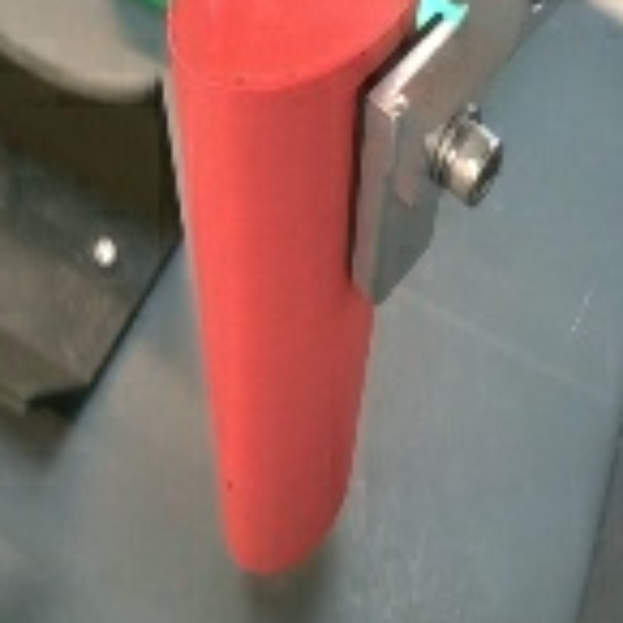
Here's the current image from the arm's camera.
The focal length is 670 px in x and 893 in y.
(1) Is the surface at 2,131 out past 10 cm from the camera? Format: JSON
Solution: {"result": true}
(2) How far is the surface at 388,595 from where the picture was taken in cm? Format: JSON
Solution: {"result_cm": 25.5}
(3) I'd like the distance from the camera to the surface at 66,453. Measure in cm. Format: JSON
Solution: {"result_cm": 27.7}
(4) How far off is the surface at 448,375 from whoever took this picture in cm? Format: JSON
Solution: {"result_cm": 29.8}
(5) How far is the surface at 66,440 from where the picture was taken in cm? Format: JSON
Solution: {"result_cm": 28.0}
